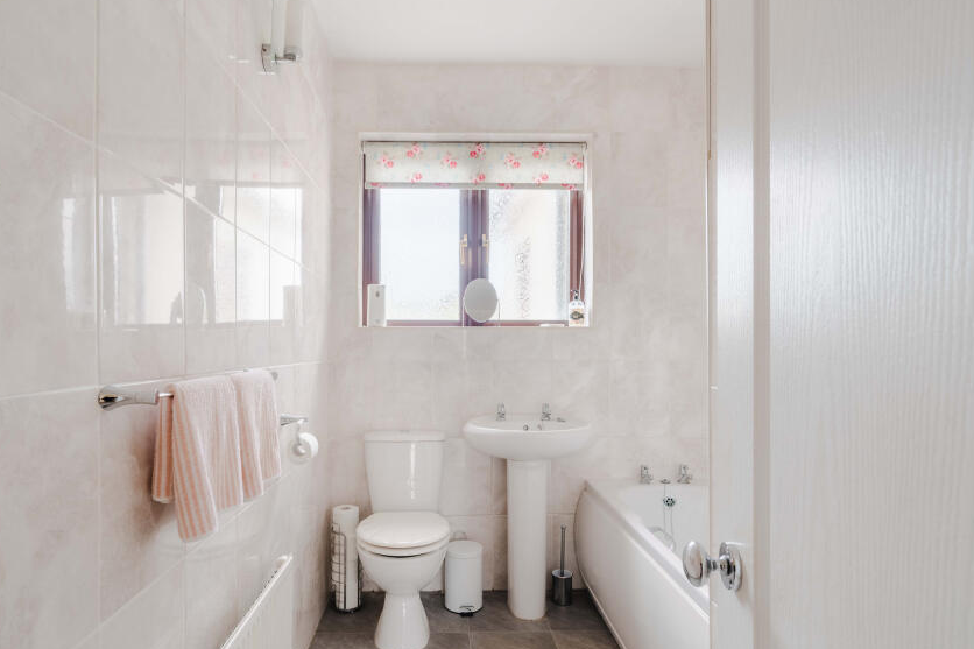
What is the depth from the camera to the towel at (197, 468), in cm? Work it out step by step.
Edge pixels: (196, 379), (209, 535)
Physical size across the view ≈ 28.0 cm
Apparent size = √((209 - 196)² + (535 - 379)²) = 157 px
Focal length ≈ 530 px
Distance from the camera = focal length · physical size / apparent size = 530 · 28.0 / 157 = 94.5 cm
